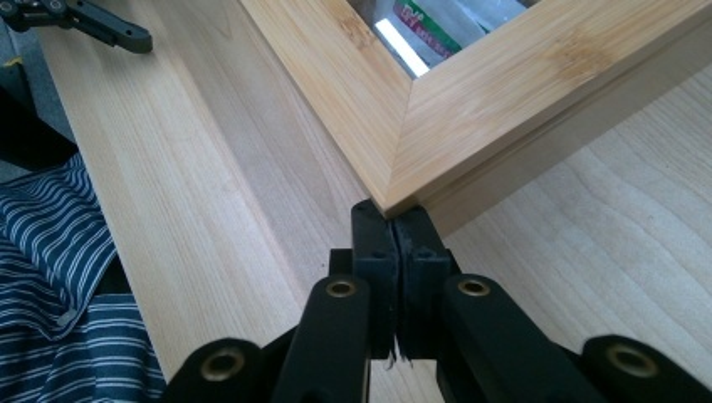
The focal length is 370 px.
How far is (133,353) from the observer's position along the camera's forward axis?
0.740ft

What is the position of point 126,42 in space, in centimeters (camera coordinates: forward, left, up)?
(22.5, 14.2, 9.8)

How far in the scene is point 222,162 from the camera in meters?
0.213

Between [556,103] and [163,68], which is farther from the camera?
[163,68]

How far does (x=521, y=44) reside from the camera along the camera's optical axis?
0.336ft

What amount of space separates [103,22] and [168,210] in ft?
0.390

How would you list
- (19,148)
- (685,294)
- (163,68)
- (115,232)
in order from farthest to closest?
1. (19,148)
2. (163,68)
3. (115,232)
4. (685,294)

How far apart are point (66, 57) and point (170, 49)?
9.0 centimetres

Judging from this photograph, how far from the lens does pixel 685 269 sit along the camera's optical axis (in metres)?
0.151

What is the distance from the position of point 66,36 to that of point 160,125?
0.126 meters

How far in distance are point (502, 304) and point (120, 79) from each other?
0.923 ft

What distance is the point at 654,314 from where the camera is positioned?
0.150m

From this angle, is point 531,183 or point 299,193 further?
point 299,193

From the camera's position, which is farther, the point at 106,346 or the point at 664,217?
the point at 106,346

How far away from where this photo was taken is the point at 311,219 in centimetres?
19.3

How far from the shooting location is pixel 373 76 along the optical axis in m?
0.109

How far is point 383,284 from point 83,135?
0.260 metres

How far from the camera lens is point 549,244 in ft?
0.541

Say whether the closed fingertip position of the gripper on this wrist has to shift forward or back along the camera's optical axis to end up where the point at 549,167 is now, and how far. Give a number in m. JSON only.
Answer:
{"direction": "forward", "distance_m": 0.057}

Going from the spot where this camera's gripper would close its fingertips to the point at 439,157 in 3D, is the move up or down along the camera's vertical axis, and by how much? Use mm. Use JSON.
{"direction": "up", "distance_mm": 19}

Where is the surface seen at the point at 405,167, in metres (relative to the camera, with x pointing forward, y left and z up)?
(0.101, -0.014, 0.009)

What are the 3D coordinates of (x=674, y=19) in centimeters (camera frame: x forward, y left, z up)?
(9.5, -8.4, 4.8)

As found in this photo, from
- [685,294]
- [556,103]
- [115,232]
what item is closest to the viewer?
[556,103]

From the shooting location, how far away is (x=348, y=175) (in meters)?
0.194

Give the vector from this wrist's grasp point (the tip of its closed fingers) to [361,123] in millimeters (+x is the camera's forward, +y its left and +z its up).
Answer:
(-7, 7, 29)

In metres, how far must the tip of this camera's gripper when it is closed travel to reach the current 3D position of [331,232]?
0.079
